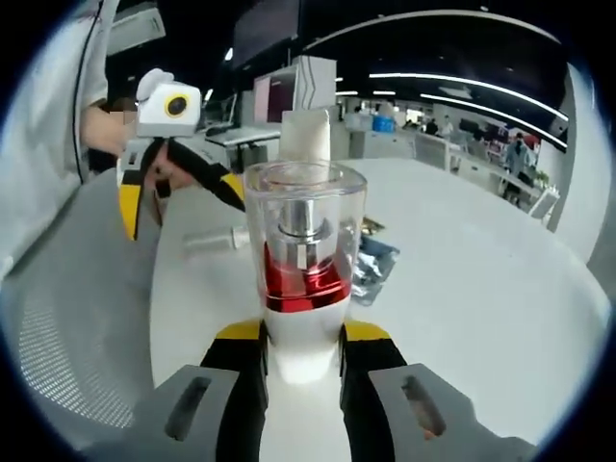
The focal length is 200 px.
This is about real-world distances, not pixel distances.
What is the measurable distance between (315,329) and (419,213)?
1.416 feet

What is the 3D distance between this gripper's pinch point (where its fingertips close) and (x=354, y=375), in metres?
0.067

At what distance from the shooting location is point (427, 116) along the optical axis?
3.907 m

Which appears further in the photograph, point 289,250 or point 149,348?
point 149,348

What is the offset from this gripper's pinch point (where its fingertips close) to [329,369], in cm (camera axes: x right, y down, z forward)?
(1.1, 6.8, 2.5)

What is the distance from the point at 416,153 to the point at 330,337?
2.180m

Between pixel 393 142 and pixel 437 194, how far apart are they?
7.302 feet

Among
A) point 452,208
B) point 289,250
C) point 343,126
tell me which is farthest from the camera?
point 343,126

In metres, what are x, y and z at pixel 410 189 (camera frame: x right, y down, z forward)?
(0.324, -0.131, 0.557)

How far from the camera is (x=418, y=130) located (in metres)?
4.178

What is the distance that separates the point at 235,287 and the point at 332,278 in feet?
0.640

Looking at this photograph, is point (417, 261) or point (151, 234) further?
point (151, 234)

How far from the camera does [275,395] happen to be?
0.426 feet

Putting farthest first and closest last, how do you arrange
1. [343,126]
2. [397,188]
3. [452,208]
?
[343,126] → [397,188] → [452,208]

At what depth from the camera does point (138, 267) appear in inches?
9.72

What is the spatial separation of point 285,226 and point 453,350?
227 millimetres

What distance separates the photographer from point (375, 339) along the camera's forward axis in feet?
0.276

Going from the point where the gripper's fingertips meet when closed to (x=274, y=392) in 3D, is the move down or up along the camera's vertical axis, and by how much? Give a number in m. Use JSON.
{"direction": "down", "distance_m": 0.080}

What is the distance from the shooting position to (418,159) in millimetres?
1752

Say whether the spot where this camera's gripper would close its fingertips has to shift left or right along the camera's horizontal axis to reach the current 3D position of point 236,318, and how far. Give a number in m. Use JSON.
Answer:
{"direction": "left", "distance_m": 0.085}

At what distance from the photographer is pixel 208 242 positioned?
28.1cm

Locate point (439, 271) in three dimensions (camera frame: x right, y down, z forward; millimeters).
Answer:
(202, 60, 254)

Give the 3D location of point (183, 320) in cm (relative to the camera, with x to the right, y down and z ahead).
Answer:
(-13.7, 10.1, 18.6)

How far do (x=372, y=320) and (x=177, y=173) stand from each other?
28.7 cm

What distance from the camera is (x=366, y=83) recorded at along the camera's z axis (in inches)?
164.29

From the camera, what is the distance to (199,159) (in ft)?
0.668
